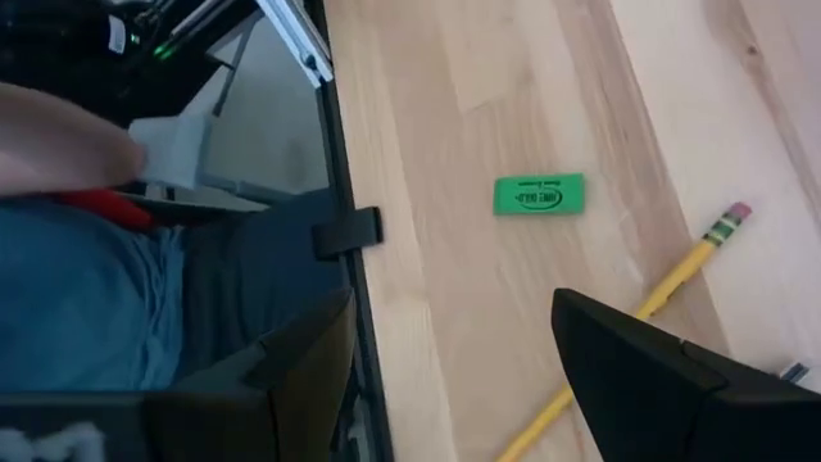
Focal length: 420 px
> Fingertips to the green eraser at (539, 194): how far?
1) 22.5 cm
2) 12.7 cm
2
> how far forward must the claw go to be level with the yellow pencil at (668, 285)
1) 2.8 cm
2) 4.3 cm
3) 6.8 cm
3
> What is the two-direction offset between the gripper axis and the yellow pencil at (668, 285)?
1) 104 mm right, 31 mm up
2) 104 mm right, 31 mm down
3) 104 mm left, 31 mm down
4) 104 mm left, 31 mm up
2
